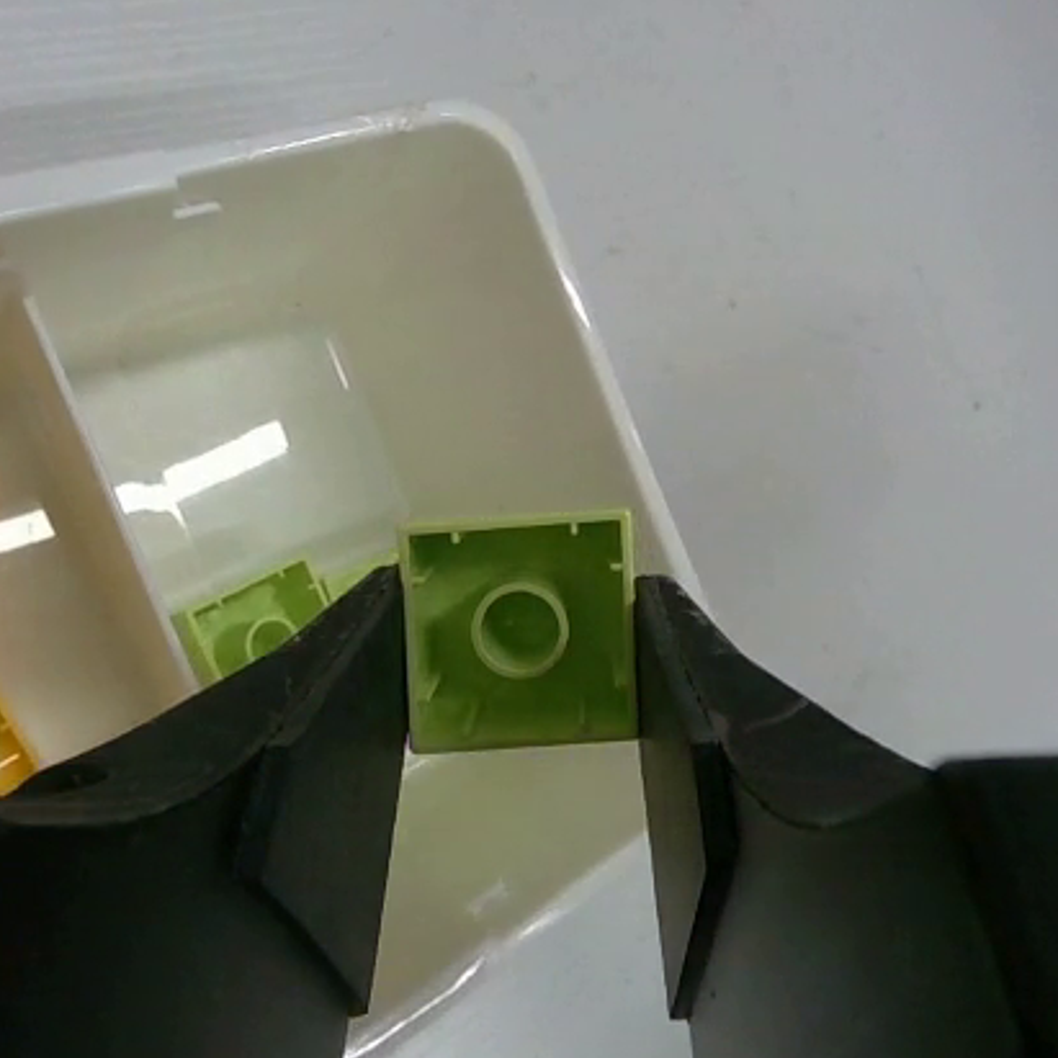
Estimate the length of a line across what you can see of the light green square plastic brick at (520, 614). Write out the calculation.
Real span ~ 3.1 cm
Edges: (514, 523), (529, 744)
Span in pixels = sqrt((529 - 514)**2 + (744 - 523)**2) = 222 px
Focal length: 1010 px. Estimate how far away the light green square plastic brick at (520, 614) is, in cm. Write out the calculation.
Distance = focal length * real span / span in pixels = 1010 * 3.1 / 222 = 14.1 cm
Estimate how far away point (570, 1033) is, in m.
0.27
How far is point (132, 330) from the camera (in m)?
0.21
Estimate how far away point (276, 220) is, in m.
0.19
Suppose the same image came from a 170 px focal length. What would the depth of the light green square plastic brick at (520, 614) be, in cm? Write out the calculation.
Distance = focal length * real span / span in pixels = 170 * 3.1 / 222 = 2.4 cm
